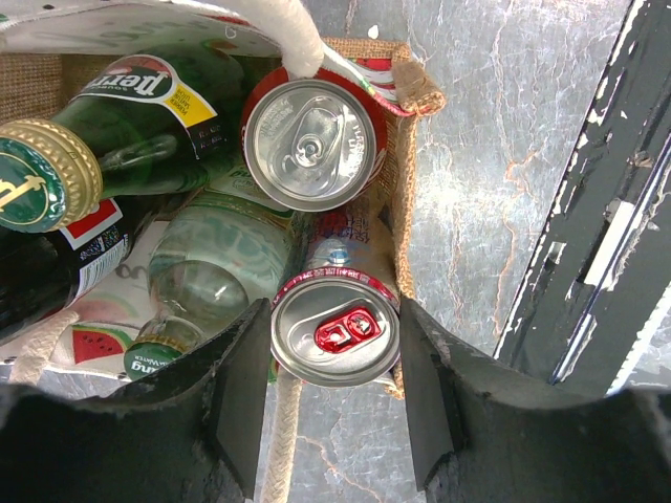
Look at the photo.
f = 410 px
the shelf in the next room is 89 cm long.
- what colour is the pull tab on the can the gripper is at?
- red
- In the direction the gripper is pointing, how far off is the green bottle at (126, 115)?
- approximately 4.0 centimetres
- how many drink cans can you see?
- two
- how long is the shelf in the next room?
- 89 cm
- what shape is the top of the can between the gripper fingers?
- it's round.
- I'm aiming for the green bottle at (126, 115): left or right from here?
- left
